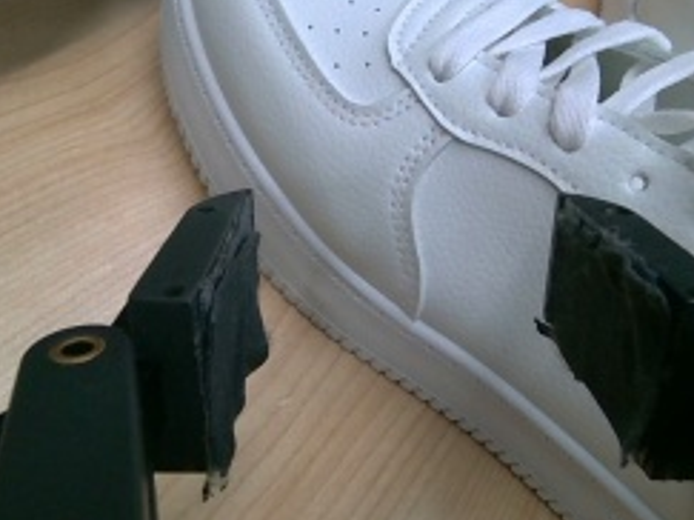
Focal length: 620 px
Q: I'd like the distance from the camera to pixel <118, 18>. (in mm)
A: 196 mm
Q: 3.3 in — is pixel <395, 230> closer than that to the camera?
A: no
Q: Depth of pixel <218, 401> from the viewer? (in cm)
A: 8.0 cm
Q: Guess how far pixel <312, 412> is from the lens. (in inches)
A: 6.7 in
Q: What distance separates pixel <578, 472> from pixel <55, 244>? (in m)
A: 0.147 m
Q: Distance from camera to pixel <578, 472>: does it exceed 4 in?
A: yes
